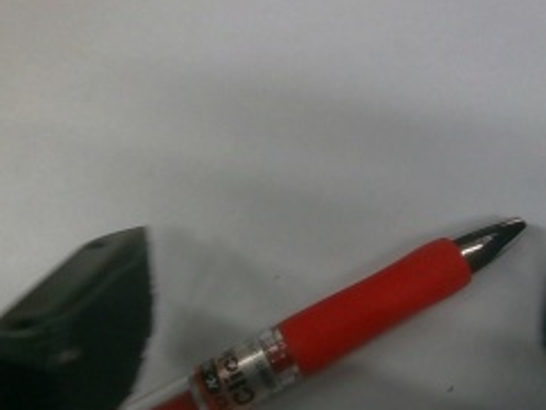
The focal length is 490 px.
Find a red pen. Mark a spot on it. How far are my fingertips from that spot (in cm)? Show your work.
Where the fingertips would meet: at (337, 257), depth ≈ 11.2 cm
Red pen: at (263, 365), depth ≈ 9.5 cm
Ahead = object depth - fingertip depth = 9.5 - 11.2 = -1.7 cm
Right of the fingertips ≈ -1.5 cm
Down from the fingertips ≈ 2.0 cm
Distance = √(ahead² + right² + down²) = √((-1.7)² + (-1.5)² + 2.0²) = 3.0 cm
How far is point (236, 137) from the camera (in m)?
0.121
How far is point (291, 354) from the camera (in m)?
0.095
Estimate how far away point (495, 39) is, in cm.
12.4
